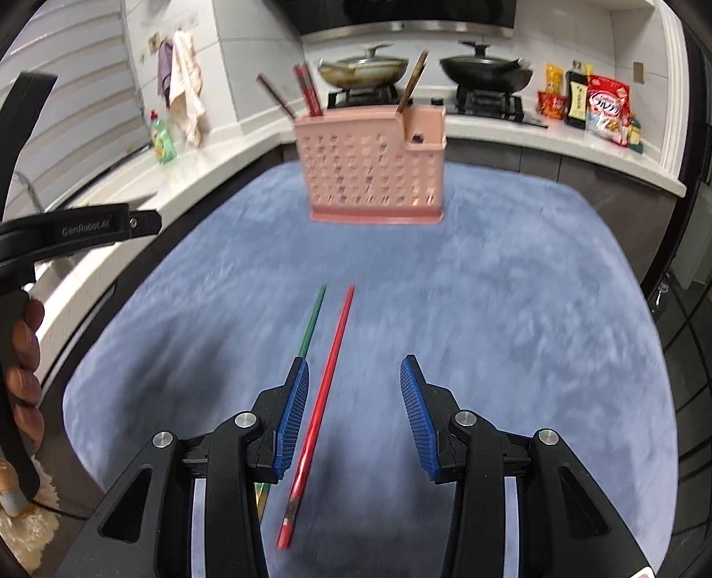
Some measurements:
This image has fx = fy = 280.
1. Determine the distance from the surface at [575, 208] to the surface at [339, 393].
About 48.2 centimetres.
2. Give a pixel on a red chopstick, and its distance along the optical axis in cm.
[322, 400], 20.2 centimetres
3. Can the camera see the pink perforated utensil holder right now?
Yes.
